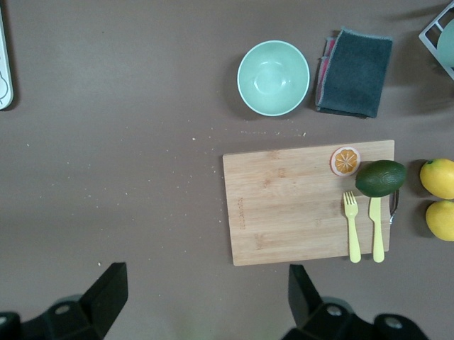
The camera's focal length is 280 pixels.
Project the fingertip-to-wooden cutting board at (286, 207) vector onto the approach axis: how long is it?
=> 37.8cm
Where's the orange slice relative to you, gripper frame, all three ways?
=> right 23.8cm, up 4.1cm, forward 36.4cm
Determine if the wooden cutting board is positioned left of the end effector.
=> no
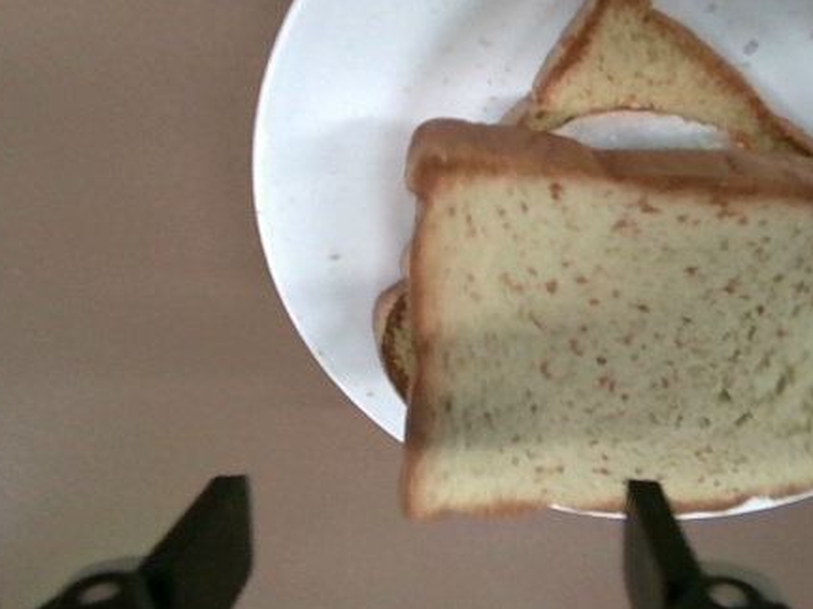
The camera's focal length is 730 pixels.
Project the fingertip-to-plain brown wholemeal bread slice at (706, 323) vector onto the approach axis: how long is it?
=> 1.7cm
Determine if the plain brown wholemeal bread slice at (706, 323) is positioned left of the end effector.
=> no
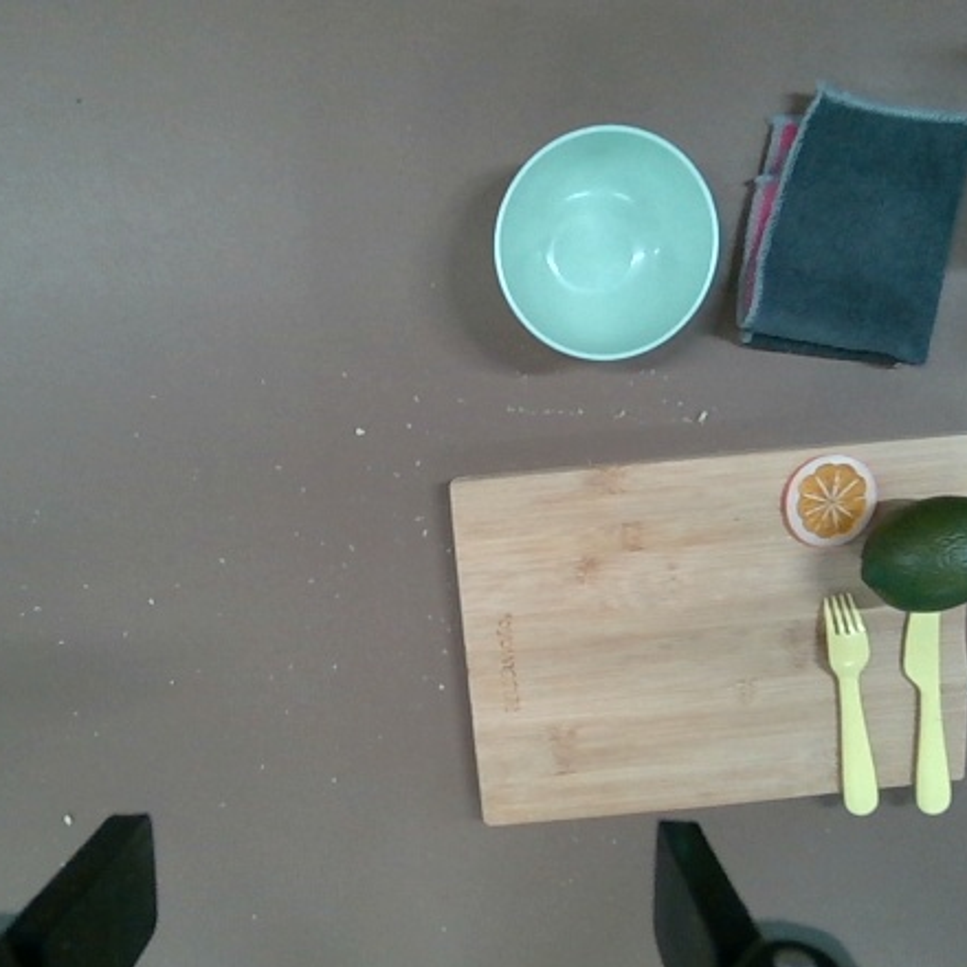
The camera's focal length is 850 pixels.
Project the fingertip-to-yellow plastic fork at (847, 642) vector onto the approach axis: how long is it?
=> 36.7cm
Determine if the wooden cutting board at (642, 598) is positioned left of the end effector.
=> no
